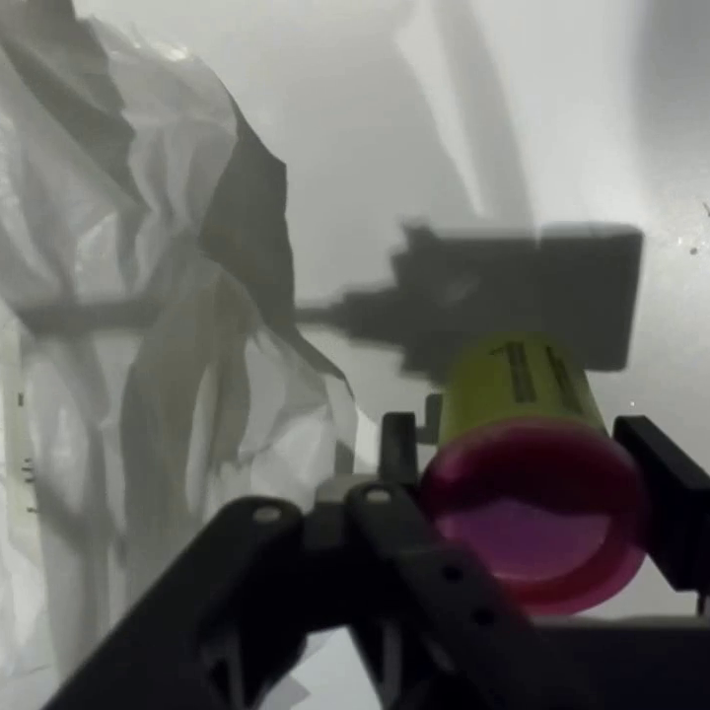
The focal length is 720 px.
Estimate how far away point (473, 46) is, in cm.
18.0
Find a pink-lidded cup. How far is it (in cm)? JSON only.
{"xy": [537, 494], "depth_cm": 13.8}
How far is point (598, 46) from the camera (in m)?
0.177
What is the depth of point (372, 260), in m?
0.203
